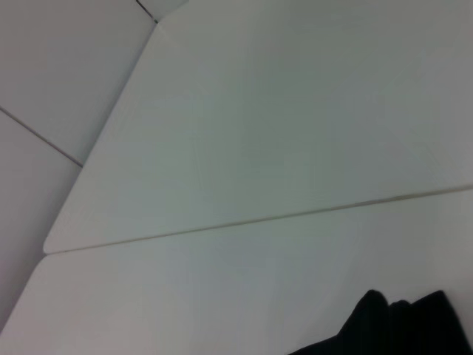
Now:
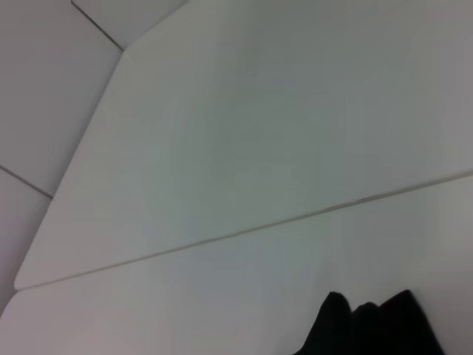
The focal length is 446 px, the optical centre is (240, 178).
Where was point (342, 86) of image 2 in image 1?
[384, 78]
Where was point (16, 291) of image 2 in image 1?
[45, 254]
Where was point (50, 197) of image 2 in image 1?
[80, 166]
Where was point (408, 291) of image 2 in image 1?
[441, 291]
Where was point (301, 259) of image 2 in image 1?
[332, 251]
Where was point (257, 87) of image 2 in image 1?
[294, 72]
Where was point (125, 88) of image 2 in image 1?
[157, 61]
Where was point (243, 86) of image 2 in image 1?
[280, 69]
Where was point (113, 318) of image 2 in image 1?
[141, 289]
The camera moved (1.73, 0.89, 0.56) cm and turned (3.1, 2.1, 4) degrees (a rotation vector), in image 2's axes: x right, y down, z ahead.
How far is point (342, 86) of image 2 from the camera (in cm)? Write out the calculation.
In image 1: (384, 78)
Lens distortion: small
Without the rotation = (384, 78) rotated by (-3.1, -2.1, -4) degrees = (358, 95)
Shift in x = 358 - 342 = 16 px
Pixels from centre = 358 - 240 = 118 px
Depth = (focal length * move right - pixels from centre * move ahead) / shift = (446 * 1.73 - 118 * 0.56) / 16 = (771.58 - 66.08) / 16 = 705.5 / 16 = 44.1 cm
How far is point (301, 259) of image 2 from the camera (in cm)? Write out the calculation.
In image 1: (332, 251)
Lens distortion: small
Without the rotation = (332, 251) rotated by (-3.1, -2.1, -4) degrees = (322, 269)
Shift in x = 322 - 301 = 21 px
Pixels from centre = 322 - 240 = 82 px
Depth = (focal length * move right - pixels from centre * move ahead) / shift = (446 * 1.73 - 82 * 0.56) / 21 = (771.58 - 45.92) / 21 = 725.66 / 21 = 34.6 cm
